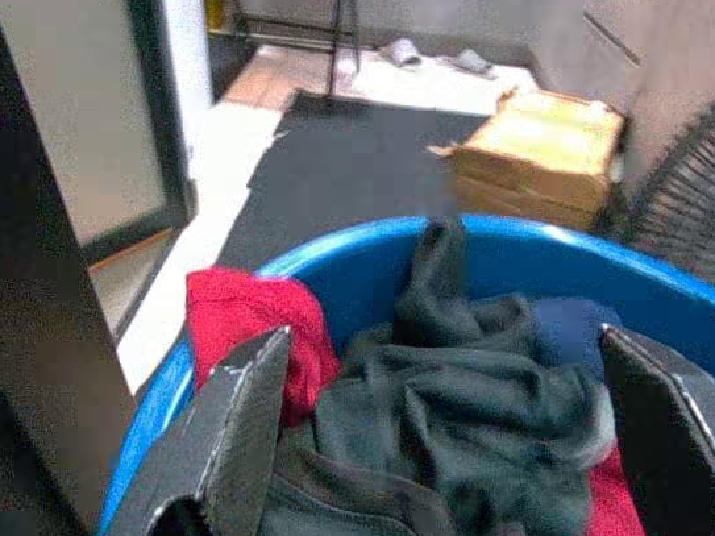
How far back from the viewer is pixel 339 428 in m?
0.22

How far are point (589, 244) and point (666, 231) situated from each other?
0.13 m

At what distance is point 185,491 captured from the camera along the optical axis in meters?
0.07

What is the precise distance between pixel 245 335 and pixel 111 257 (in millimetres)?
939

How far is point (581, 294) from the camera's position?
0.983 ft

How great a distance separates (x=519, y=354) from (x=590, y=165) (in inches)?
35.97

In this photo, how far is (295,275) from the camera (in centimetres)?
24.3

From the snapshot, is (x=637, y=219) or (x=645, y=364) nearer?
(x=645, y=364)

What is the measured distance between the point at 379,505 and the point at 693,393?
139mm

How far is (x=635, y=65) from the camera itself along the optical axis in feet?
4.03

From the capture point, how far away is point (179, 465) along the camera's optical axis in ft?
0.23

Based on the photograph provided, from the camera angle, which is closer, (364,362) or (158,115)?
(364,362)

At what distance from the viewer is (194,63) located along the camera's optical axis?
3.525 ft

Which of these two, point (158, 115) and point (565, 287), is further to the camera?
point (158, 115)

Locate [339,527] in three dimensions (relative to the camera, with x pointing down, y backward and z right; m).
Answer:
(0.092, -0.189, -0.006)

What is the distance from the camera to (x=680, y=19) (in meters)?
1.06

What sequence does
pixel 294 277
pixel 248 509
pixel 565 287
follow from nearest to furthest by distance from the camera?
pixel 248 509 → pixel 294 277 → pixel 565 287

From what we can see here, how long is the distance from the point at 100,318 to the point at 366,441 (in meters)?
0.22

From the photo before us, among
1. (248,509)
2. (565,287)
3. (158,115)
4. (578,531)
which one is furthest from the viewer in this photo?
(158,115)

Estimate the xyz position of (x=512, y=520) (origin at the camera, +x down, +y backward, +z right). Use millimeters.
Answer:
(91, -190, 56)

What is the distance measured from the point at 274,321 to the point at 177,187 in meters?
0.94

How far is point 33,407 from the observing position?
0.28 m

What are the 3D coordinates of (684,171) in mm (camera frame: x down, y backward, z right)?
(-67, -370, 228)
